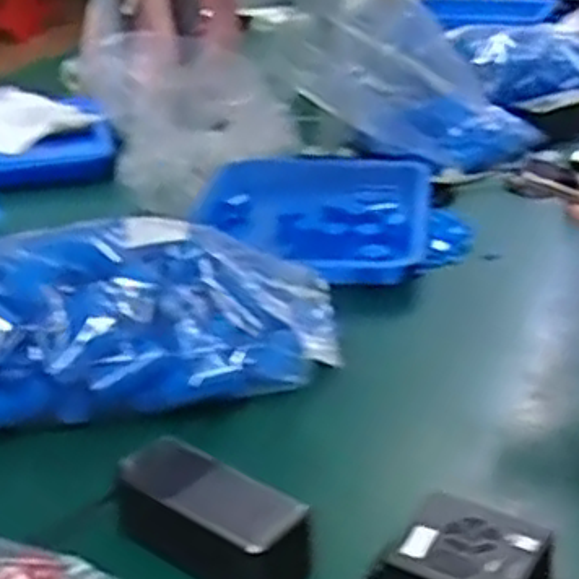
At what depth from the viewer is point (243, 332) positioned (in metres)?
0.759

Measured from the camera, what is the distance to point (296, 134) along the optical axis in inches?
56.97

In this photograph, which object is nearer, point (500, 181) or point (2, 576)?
point (2, 576)

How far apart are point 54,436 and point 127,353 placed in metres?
0.094

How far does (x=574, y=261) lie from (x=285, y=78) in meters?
0.509

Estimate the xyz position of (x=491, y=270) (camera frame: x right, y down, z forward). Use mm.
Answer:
(217, -20, 1034)

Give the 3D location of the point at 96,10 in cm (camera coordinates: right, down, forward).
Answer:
(-30.0, -43.4, 148.6)

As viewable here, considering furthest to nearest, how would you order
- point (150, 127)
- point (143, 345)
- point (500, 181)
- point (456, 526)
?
point (150, 127)
point (500, 181)
point (143, 345)
point (456, 526)

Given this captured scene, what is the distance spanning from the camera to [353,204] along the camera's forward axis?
1.161 metres

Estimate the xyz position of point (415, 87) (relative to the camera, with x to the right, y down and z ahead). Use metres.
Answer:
(0.182, -0.293, 1.389)

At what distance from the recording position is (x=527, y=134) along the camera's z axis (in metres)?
1.417

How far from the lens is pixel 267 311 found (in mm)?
776

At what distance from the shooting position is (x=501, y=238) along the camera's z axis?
1.122m

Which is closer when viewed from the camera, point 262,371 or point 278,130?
point 262,371

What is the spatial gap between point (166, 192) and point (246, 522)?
0.738 meters

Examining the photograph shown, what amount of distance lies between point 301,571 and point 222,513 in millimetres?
62

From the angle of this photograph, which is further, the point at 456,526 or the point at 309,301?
the point at 309,301

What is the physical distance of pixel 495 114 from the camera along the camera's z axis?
56.98 inches

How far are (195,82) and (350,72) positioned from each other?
0.796ft

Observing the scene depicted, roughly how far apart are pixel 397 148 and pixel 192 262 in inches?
23.65

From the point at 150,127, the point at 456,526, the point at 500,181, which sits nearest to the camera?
the point at 456,526

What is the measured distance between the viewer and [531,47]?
1.661 metres

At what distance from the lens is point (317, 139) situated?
4.908 ft
